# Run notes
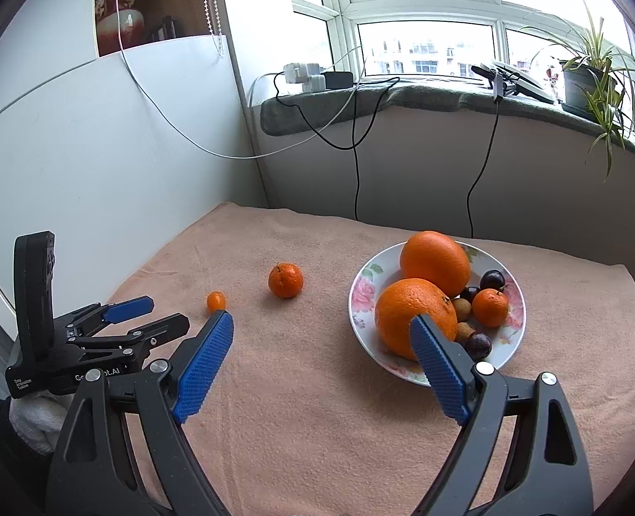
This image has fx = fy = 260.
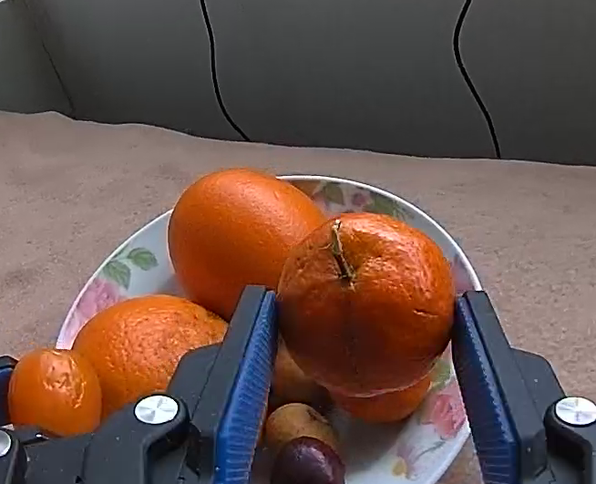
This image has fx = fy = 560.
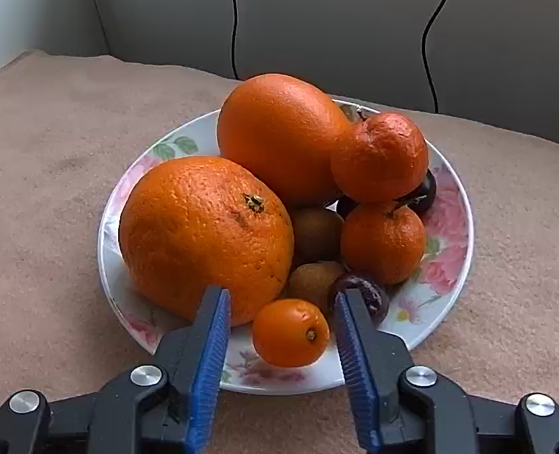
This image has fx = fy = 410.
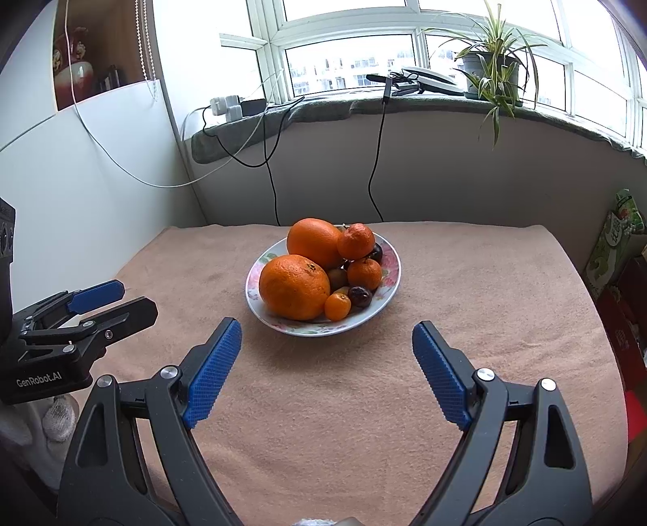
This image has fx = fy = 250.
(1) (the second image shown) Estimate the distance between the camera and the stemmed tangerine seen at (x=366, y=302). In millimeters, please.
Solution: 109 millimetres
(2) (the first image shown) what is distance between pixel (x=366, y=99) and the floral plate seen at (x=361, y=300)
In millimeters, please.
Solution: 352 millimetres
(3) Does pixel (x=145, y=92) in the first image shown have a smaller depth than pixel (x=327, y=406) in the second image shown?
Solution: no
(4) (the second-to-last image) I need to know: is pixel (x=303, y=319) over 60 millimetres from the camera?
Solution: yes
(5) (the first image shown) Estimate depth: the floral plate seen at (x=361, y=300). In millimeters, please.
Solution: 242 millimetres
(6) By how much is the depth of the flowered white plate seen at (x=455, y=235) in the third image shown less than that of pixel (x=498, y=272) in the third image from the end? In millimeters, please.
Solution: 75 millimetres
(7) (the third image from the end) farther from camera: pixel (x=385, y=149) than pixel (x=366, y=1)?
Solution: yes
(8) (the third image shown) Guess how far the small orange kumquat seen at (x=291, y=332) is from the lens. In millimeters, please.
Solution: 128 millimetres
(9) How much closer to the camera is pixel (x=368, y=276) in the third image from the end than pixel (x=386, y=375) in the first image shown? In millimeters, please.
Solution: 90 millimetres
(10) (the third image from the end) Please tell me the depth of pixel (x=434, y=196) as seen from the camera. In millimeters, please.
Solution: 286 millimetres
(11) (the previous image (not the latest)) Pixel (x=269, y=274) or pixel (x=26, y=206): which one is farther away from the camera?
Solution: pixel (x=26, y=206)
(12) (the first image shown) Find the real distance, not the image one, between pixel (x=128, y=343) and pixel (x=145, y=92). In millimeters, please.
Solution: 415 millimetres
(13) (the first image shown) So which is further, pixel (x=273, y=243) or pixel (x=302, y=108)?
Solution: pixel (x=302, y=108)
